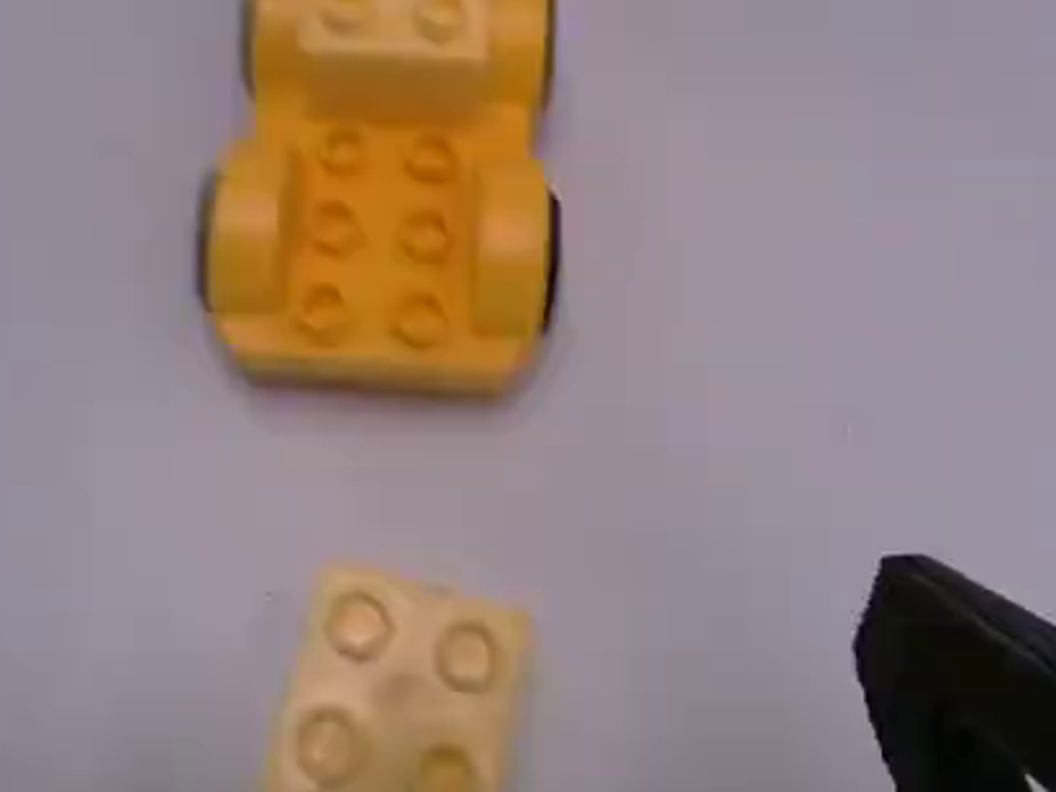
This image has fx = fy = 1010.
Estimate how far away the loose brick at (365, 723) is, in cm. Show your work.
Physical span ≈ 3.2 cm
Endpoints: (285, 707), (510, 753)
Span in the image = √((510 - 285)² + (753 - 707)²) = 230 px
Depth = focal length · physical span / span in the image = 1010 · 3.2 / 230 = 14.1 cm
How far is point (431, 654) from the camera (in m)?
0.14
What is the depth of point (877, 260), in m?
0.20
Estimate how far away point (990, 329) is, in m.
0.19
